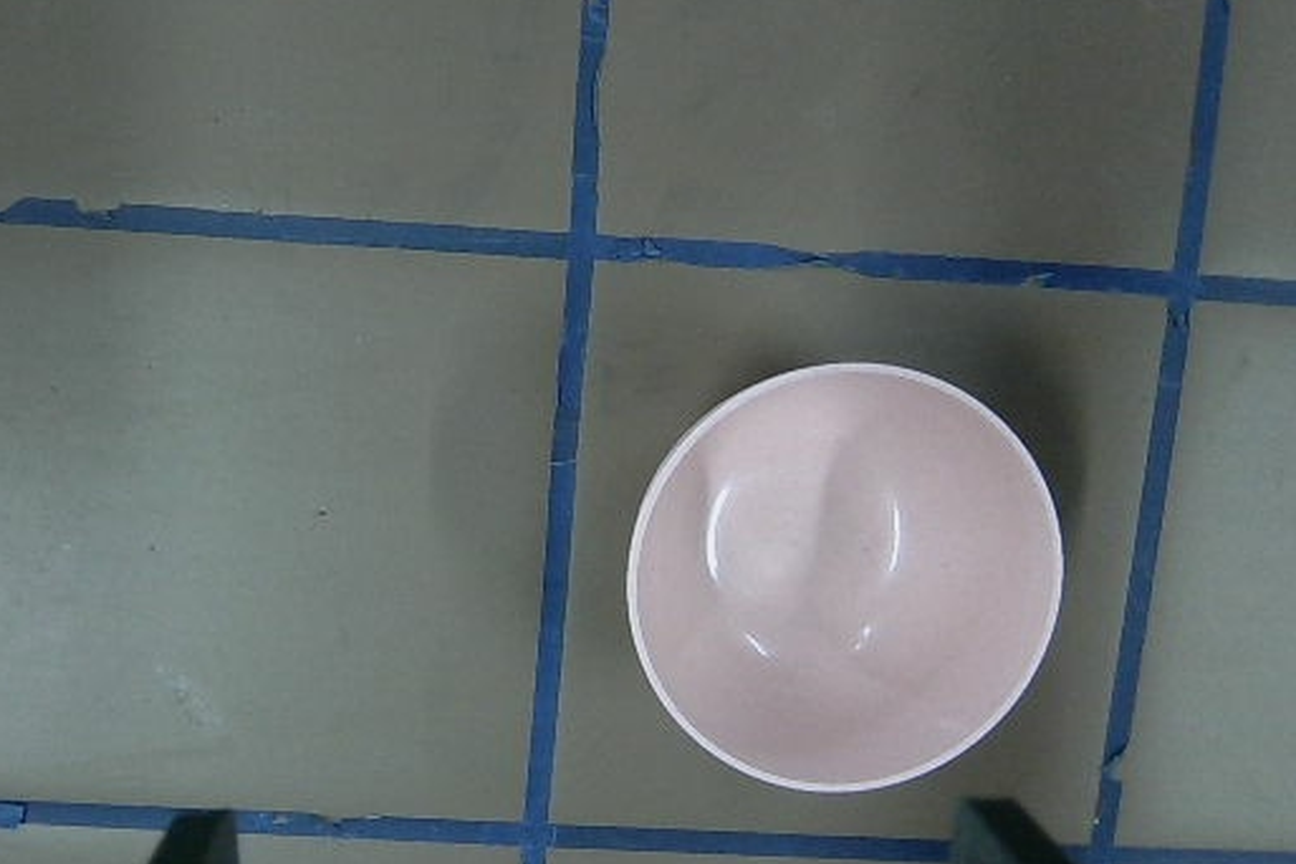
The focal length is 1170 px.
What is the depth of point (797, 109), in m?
0.44
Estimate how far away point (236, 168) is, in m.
0.43
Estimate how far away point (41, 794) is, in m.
0.47
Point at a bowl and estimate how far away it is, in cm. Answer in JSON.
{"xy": [850, 572], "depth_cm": 45.9}
